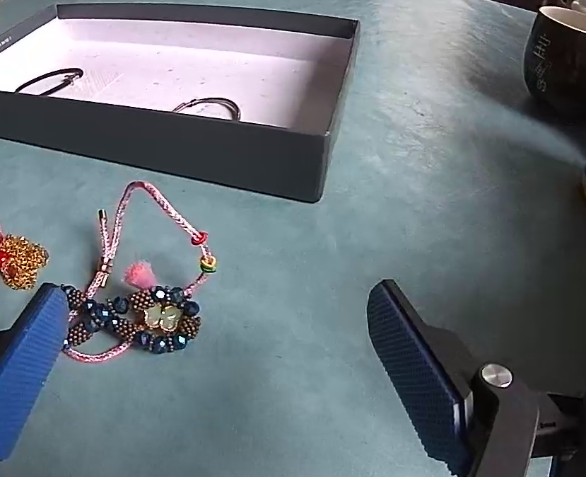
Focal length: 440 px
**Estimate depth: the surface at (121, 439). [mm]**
134 millimetres

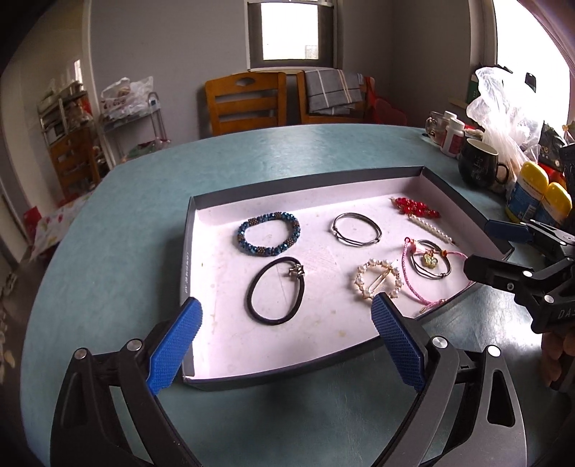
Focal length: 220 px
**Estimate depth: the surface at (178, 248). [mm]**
210 millimetres

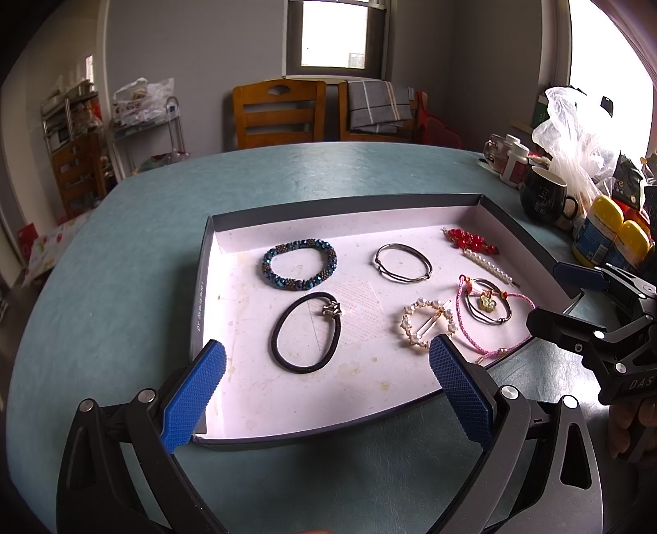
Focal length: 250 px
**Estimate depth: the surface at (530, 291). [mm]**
193 millimetres

